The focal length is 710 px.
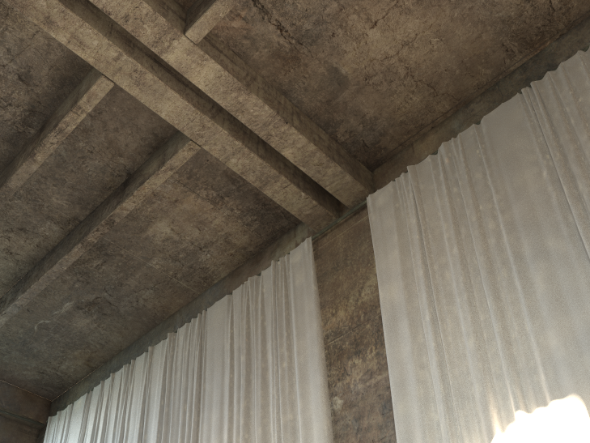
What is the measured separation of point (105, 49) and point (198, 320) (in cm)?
496

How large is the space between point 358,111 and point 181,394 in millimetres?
5201

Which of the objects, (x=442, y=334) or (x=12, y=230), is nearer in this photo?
(x=442, y=334)

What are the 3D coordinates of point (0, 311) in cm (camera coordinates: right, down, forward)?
(-525, 158, 1245)

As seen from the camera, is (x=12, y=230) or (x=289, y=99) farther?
(x=12, y=230)

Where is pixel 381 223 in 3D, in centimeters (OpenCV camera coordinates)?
(119, 4, 996)

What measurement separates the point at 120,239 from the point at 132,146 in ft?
6.48

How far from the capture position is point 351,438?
8430mm

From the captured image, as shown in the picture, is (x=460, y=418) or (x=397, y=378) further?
(x=397, y=378)

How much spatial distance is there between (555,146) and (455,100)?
2179mm

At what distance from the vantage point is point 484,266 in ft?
26.7

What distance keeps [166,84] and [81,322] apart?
6.03 meters

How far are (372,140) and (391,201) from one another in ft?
3.60

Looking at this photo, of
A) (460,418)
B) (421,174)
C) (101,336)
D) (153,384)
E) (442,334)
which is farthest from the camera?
(101,336)

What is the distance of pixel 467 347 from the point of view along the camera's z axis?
771 cm

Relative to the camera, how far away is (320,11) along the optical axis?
9300mm

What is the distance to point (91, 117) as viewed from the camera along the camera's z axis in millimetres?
10240

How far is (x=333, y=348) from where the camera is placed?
9.55 metres

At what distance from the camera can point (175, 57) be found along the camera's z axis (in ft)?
29.6

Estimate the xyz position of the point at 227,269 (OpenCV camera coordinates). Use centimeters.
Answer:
(-118, 84, 1250)

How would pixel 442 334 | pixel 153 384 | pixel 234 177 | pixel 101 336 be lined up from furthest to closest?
pixel 101 336 > pixel 153 384 > pixel 234 177 > pixel 442 334

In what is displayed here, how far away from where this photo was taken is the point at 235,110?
31.5ft

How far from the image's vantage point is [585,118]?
27.5 feet
